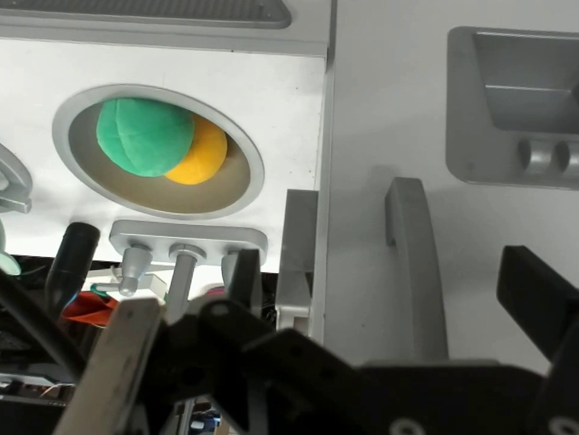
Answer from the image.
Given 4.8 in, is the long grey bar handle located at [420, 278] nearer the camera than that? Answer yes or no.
no
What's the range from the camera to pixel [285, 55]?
10.3 in
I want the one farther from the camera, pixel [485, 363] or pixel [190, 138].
pixel [190, 138]
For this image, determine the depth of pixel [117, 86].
11.5 in
